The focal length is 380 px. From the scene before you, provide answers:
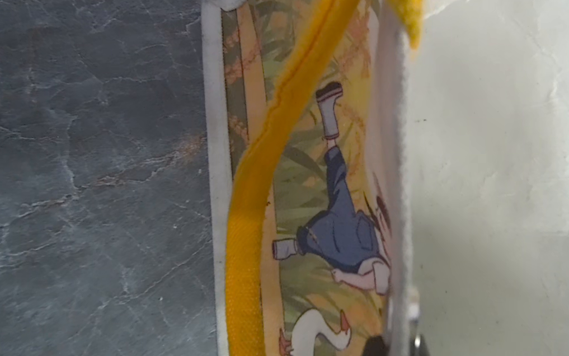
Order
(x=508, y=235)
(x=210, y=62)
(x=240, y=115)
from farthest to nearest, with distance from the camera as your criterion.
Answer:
1. (x=210, y=62)
2. (x=240, y=115)
3. (x=508, y=235)

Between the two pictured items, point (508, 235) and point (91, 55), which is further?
point (91, 55)

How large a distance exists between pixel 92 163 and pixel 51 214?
0.03 metres

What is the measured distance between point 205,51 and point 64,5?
0.262ft

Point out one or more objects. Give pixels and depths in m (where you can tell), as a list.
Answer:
- pouch (540,192): 0.165 m
- yellow handle (249,249)

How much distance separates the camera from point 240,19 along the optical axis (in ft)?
0.80

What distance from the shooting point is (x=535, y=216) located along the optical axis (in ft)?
0.55

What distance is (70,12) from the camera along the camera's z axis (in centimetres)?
26.0

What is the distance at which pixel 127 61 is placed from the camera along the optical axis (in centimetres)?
26.4

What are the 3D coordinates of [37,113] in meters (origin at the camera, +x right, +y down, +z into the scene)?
(-0.134, -0.036, 0.254)

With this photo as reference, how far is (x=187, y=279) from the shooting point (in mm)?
262

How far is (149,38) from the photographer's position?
26.8 cm

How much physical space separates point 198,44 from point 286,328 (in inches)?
7.31

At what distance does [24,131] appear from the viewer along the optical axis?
25.3 cm

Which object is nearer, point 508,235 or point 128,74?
point 508,235

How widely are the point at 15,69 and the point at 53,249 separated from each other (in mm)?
97

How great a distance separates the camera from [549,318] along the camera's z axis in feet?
0.55

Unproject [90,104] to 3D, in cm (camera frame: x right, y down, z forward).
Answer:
(-11.0, -4.2, 25.9)
